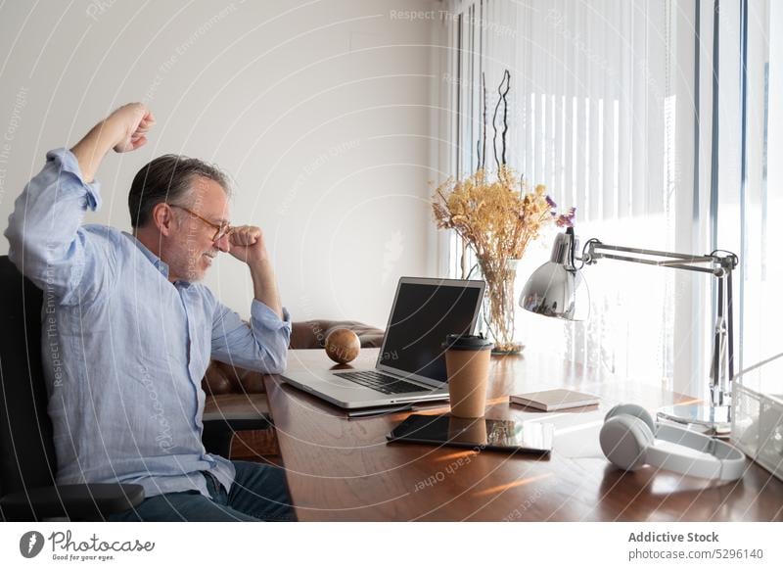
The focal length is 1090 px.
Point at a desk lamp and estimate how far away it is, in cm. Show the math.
Position in the image: (575, 306)
Edges: (553, 255), (733, 368)
Span in pixels = sqrt((733 - 553)^2 + (368 - 255)^2) = 213 px
Physical span ≈ 41.2 cm
Distance from the camera = focal length * physical span / span in pixels = 1090 * 41.2 / 213 = 210.8 cm
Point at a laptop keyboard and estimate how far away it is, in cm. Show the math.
Position in the image: (381, 382)
Edges: (336, 374), (426, 390)
Span in pixels = sqrt((426 - 336)^2 + (390 - 374)^2) = 91 px
Physical span ≈ 19.5 cm
Distance from the camera = focal length * physical span / span in pixels = 1090 * 19.5 / 91 = 233.6 cm
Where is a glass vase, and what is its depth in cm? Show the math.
Position in the image: (501, 305)
Edges: (498, 260), (504, 354)
Span in pixels = sqrt((504 - 498)^2 + (354 - 260)^2) = 94 px
Physical span ≈ 24.8 cm
Distance from the camera = focal length * physical span / span in pixels = 1090 * 24.8 / 94 = 287.6 cm
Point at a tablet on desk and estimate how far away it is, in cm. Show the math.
Position in the image: (477, 433)
Edges: (387, 435), (553, 437)
Span in pixels = sqrt((553 - 387)^2 + (437 - 435)^2) = 166 px
Physical span ≈ 28.4 cm
Distance from the camera = focal length * physical span / span in pixels = 1090 * 28.4 / 166 = 186.5 cm
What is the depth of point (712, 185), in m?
2.811
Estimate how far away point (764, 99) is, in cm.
263.0
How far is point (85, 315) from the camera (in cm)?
201.1
